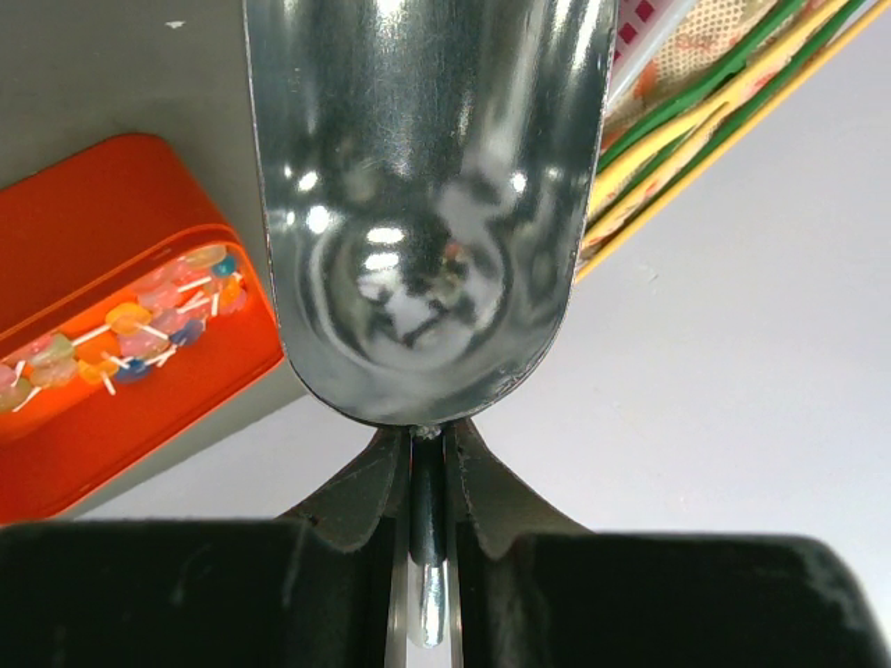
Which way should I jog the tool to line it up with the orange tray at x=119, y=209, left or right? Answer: Left
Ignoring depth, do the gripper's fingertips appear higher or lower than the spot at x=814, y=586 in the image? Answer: Higher
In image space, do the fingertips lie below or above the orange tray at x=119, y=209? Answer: Below
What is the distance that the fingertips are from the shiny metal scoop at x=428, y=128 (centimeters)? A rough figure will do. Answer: 7 centimeters
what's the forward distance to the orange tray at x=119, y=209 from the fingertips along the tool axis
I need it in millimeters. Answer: 90 millimeters
